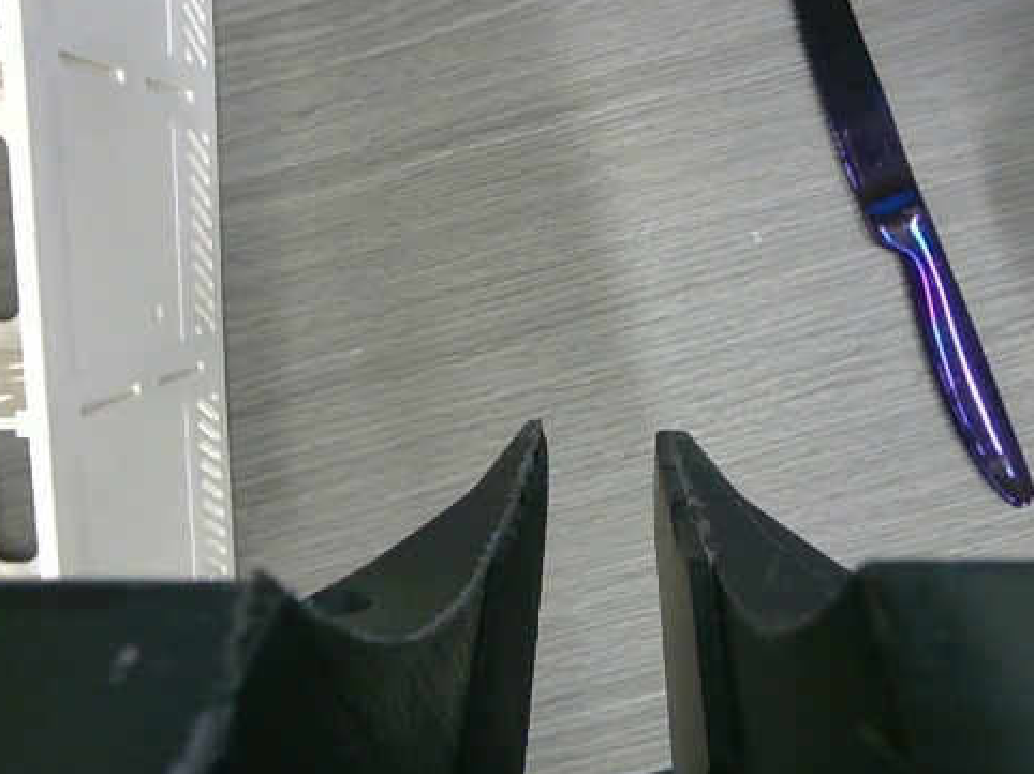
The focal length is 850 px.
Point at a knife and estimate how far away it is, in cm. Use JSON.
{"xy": [835, 50], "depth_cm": 26.1}
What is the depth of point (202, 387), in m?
0.256
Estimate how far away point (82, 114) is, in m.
0.192
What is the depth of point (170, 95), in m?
0.232
